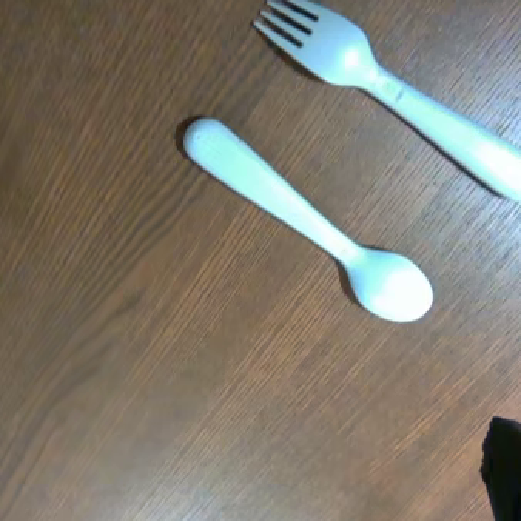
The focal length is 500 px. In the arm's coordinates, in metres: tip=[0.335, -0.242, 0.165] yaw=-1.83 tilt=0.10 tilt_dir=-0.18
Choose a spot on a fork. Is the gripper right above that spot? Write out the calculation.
Fork: at (316, 36)
Where the gripper would land: (222, 224)
Error right in the image: about 0.041 m
Error up in the image: about 0.088 m
Image right, in the arm's axes = (cos(yaw), sin(yaw)) = (cos(-1.83), sin(-1.83)) = (-0.256, -0.967)
Image up, in the arm's axes = (-sin(yaw), cos(yaw)) = (0.967, -0.256)
Move = error right * image right + error up * image up = 0.041 * (-0.256, -0.967) + 0.088 * (0.967, -0.256) = (0.075, -0.062) m
Target = tip + move = (0.335, -0.242) + (0.075, -0.062) = (0.410, -0.304) m
Length of the move = sqrt(0.075^2 + (-0.062)^2) = 0.097 m
Lined up (within 0.02 m)? 0.097 >= 0.02, so no
